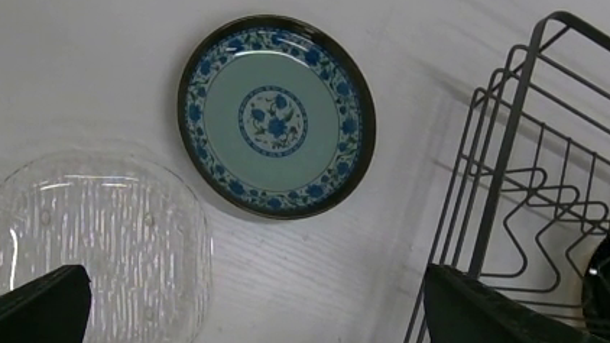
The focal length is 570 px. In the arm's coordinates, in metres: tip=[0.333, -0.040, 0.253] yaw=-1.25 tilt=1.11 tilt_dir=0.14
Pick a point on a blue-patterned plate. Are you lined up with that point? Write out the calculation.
Blue-patterned plate: at (275, 104)
Where the gripper would land if lowered vertically: (145, 305)
Offset right in the picture ≈ 0.088 m
Offset up in the picture ≈ 0.145 m
Picture right, in the arm's axes = (cos(yaw), sin(yaw)) = (cos(-1.25), sin(-1.25)) = (0.315, -0.949)
Picture up, in the arm's axes = (-sin(yaw), cos(yaw)) = (0.949, 0.315)
Move = offset right × picture right + offset up × picture up = 0.088 × (0.315, -0.949) + 0.145 × (0.949, 0.315) = (0.165, -0.038) m
New position = tip + move = (0.333, -0.040) + (0.165, -0.038) = (0.498, -0.078) m
Distance to move = √(0.165² + (-0.038)²) = 0.169 m
Lined up (within 0.02 m)? 0.169 ≥ 0.02, so no
